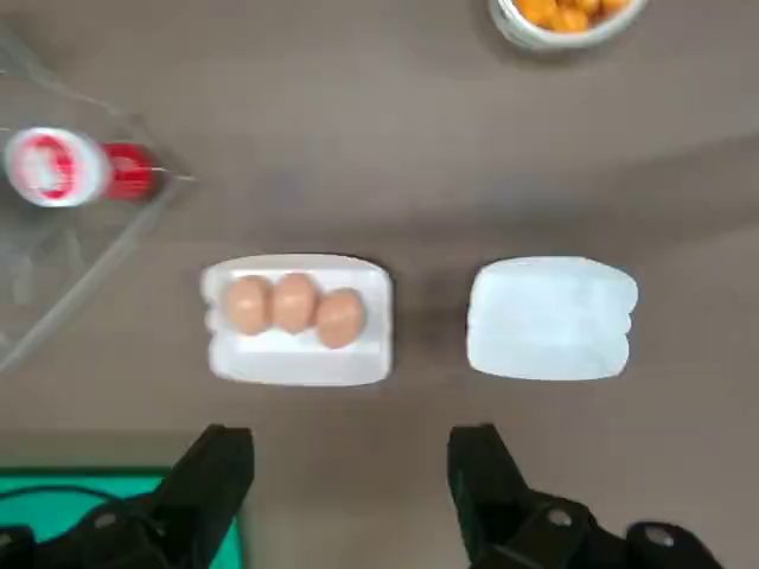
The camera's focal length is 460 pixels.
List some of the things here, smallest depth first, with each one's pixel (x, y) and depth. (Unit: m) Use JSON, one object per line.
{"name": "red white bottle", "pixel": [49, 167], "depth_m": 0.323}
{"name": "orange food piece", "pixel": [565, 19], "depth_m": 0.347}
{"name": "white bowl", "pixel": [516, 29], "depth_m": 0.349}
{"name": "brown egg", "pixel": [340, 317], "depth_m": 0.419}
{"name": "brown egg", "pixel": [295, 295], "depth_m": 0.420}
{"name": "brown egg", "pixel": [247, 299], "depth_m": 0.423}
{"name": "white rectangular tray", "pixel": [273, 357], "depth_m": 0.454}
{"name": "clear plastic container", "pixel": [51, 259], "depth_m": 0.455}
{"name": "green tray", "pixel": [49, 515], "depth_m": 0.528}

